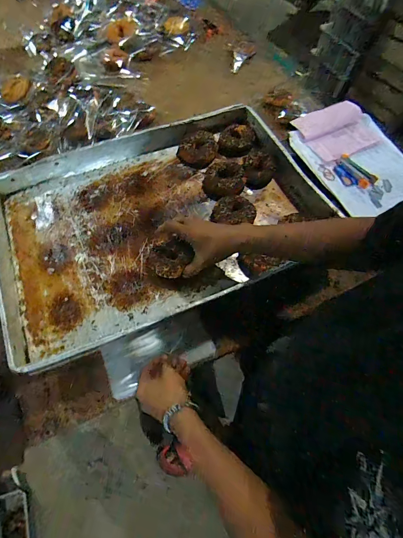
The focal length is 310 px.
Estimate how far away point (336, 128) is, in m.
0.730
